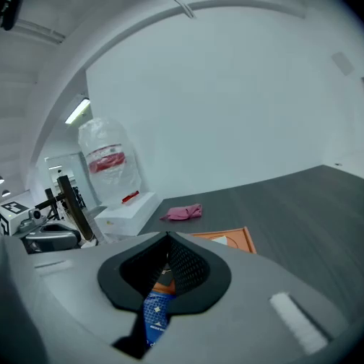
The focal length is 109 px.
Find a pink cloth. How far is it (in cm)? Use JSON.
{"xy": [183, 213], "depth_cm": 45.9}
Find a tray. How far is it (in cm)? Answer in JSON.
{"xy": [238, 237], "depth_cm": 19.1}
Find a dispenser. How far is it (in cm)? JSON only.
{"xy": [129, 209], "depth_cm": 49.7}
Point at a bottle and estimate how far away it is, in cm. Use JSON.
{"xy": [106, 167], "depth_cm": 44.2}
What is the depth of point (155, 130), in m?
0.604
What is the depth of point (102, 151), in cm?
43.2
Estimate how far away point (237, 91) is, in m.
0.414
